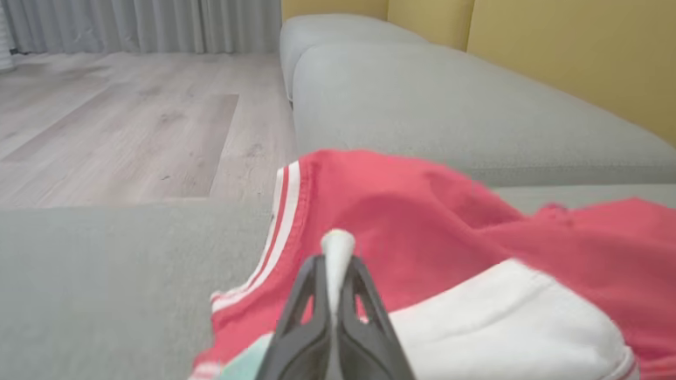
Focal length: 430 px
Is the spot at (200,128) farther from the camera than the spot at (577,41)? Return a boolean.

True

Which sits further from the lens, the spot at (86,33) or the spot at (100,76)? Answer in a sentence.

That's the spot at (86,33).

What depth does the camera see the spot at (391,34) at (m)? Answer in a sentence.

That's 1.67 meters.

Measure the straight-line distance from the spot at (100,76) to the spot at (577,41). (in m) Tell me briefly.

Best guess: 2.55 meters.

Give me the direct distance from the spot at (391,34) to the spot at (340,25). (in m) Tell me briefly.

Around 0.32 meters, point to point.

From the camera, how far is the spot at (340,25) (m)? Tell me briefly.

About 1.89 meters.

